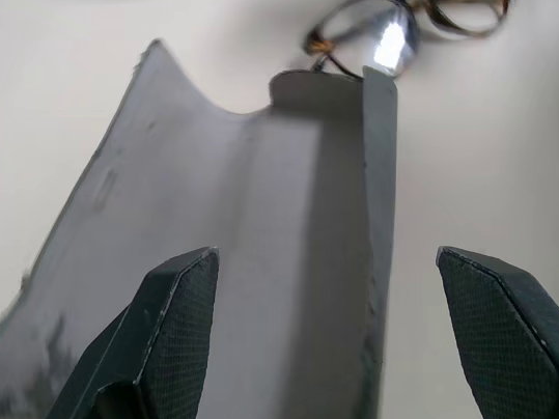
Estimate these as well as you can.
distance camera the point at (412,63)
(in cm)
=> 21.4 centimetres
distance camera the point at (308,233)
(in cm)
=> 16.9 centimetres
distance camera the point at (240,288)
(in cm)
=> 16.0 centimetres
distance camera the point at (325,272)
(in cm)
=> 15.7 centimetres
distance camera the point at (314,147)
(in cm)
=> 19.3 centimetres
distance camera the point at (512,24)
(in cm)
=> 22.1 centimetres
